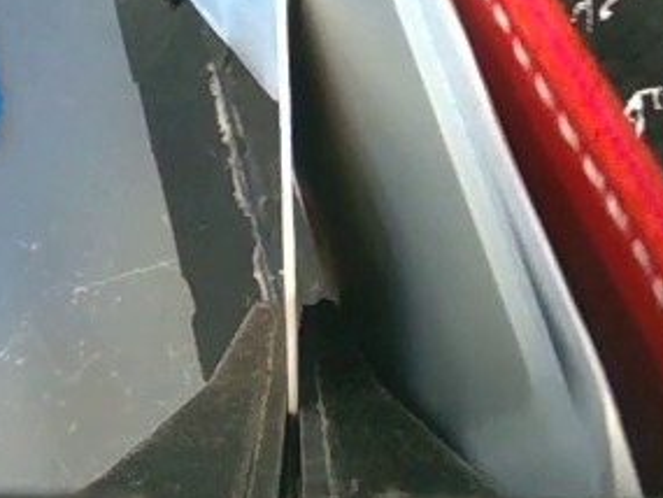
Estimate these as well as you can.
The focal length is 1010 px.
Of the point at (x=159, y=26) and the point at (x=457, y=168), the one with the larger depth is the point at (x=159, y=26).
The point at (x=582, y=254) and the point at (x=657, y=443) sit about 18 mm from each other.
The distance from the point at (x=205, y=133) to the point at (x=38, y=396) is 198 mm.
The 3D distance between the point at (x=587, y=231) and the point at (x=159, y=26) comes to 391 mm.
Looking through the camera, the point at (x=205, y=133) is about 421 mm away.
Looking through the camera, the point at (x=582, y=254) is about 96 mm away.
